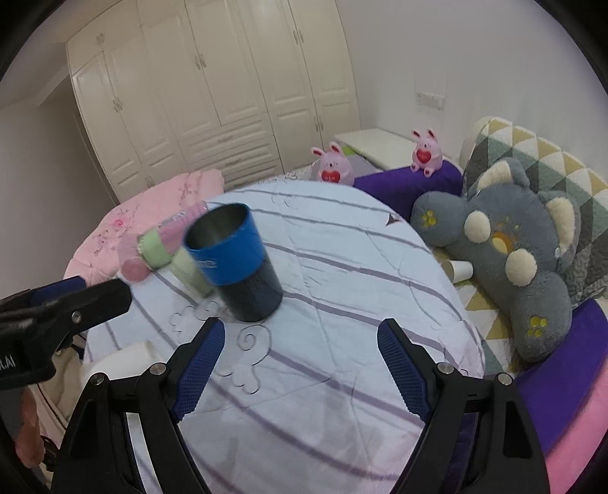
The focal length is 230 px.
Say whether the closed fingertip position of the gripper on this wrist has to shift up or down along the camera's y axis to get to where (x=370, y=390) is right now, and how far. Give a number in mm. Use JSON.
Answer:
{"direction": "down", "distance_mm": 66}

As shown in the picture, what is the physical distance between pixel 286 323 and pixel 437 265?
18.7cm

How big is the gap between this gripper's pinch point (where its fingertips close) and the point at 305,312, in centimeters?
10.4

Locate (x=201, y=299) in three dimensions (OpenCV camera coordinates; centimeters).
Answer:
(-12.3, 4.9, 27.6)

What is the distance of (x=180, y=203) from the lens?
3.387 ft

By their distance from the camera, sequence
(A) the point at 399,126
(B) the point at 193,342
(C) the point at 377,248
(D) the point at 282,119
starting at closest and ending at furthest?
1. (B) the point at 193,342
2. (C) the point at 377,248
3. (A) the point at 399,126
4. (D) the point at 282,119

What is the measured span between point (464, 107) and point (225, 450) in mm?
1300

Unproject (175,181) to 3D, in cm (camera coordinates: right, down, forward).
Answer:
(-78.7, -50.2, 127.9)

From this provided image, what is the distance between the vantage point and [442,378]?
0.06m

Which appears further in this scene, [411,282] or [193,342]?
[411,282]

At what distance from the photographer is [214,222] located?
0.21 meters

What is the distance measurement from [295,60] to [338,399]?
207.4 centimetres

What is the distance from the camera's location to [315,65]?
1403mm

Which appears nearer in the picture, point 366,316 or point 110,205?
point 366,316

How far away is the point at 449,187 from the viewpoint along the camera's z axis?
66.0cm

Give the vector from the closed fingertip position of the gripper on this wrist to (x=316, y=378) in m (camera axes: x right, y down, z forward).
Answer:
(0.013, 0.062, 0.049)

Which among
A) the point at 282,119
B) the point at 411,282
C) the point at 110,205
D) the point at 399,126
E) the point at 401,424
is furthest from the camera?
the point at 110,205

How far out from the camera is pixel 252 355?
20.7 centimetres

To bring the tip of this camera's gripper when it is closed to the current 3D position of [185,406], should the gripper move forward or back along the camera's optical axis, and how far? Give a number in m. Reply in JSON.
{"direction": "back", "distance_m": 0.065}

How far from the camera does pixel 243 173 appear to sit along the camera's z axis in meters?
1.88

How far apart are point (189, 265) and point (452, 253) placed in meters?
0.70

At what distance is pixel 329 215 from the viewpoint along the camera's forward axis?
0.35 meters

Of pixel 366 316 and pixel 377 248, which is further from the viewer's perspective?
pixel 377 248

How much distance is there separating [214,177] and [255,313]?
138.1 centimetres

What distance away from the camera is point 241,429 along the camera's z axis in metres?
0.15

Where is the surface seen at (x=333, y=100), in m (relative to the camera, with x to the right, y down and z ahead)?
(0.281, -1.359, 1.631)

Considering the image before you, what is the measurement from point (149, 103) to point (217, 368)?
6.805 feet
